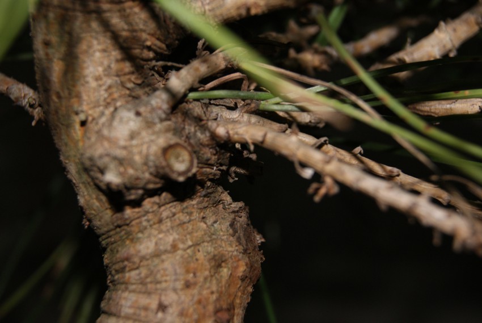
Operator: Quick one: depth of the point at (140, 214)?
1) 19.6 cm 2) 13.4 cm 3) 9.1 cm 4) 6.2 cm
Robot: 2) 13.4 cm
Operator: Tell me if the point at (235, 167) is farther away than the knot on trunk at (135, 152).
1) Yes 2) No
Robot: 1) Yes
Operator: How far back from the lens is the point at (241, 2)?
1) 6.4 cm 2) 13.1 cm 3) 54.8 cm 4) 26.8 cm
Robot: 2) 13.1 cm
